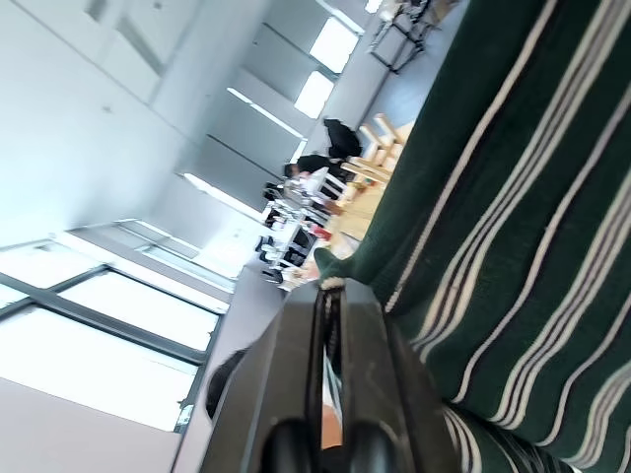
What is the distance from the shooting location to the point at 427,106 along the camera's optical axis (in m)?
0.080

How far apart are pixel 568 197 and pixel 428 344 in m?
0.061

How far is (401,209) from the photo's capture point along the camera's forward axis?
8.9 centimetres

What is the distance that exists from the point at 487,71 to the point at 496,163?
0.077 ft

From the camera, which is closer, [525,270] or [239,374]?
[239,374]

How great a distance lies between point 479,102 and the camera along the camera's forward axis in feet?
0.258

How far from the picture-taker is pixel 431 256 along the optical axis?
0.309 feet

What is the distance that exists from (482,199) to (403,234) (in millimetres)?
24

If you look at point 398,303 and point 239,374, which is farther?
point 398,303

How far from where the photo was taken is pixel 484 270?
0.095 metres

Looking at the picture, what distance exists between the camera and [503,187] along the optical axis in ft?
0.283

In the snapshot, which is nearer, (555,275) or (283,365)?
(283,365)

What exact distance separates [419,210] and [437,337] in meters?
0.045

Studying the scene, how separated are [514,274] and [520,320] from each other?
1.7cm

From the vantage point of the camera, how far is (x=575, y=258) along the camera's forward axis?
0.311 feet

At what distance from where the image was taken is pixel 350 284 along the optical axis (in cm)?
8.3

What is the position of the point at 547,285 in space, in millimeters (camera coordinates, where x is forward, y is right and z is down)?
(96, 72, 9)

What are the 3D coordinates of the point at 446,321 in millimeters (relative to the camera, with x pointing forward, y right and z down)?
(100, 41, 22)

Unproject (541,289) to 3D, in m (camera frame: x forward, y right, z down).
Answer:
(0.097, 0.071, 0.011)

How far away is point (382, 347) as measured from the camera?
2.49 inches
